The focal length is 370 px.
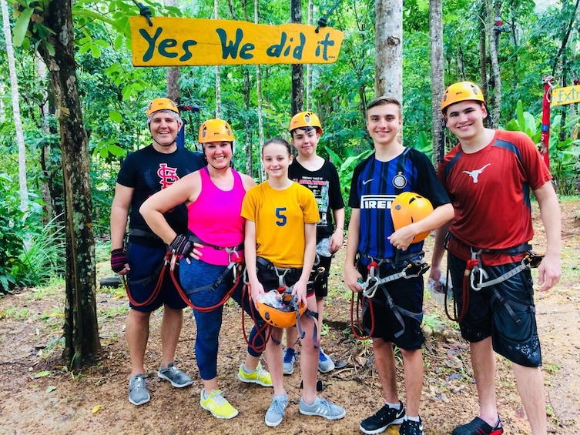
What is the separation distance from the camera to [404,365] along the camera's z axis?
2357 millimetres

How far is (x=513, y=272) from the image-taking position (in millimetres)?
2225

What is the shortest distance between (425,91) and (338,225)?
12.7 m

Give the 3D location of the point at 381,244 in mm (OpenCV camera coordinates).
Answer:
(576, 169, 2346)

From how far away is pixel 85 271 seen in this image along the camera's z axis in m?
3.26

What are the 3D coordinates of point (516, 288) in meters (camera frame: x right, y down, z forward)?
(1.35, 0.42, 2.22)

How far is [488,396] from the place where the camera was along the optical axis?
2486 mm

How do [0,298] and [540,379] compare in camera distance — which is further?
[0,298]

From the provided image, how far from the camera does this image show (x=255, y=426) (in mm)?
2648

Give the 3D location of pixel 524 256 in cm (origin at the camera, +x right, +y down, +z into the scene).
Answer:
(141, 24, 225)

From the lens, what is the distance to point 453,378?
10.2 ft

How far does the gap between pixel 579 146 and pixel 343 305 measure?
8.85 m

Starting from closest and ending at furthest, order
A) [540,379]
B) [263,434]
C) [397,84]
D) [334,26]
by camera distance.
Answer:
[540,379] → [263,434] → [397,84] → [334,26]

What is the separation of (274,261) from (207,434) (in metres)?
1.29

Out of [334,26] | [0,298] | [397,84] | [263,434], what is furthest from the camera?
[334,26]

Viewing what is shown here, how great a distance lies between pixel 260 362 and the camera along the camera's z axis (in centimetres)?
349

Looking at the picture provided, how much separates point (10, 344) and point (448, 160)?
4.64 meters

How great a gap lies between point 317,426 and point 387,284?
1158 mm

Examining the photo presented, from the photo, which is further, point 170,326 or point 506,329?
point 170,326

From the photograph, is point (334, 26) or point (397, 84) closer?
point (397, 84)

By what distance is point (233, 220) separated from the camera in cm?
268

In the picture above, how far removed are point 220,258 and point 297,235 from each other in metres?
0.58

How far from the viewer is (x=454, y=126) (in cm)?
231
